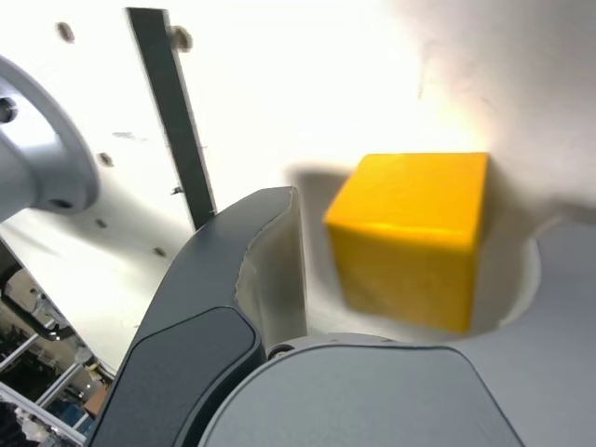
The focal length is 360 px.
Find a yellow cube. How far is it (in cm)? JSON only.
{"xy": [402, 221], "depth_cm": 9.6}
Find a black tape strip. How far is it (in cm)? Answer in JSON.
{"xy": [150, 22], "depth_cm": 13.6}
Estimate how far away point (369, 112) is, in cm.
12.1
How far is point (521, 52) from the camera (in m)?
0.093
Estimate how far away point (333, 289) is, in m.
0.188
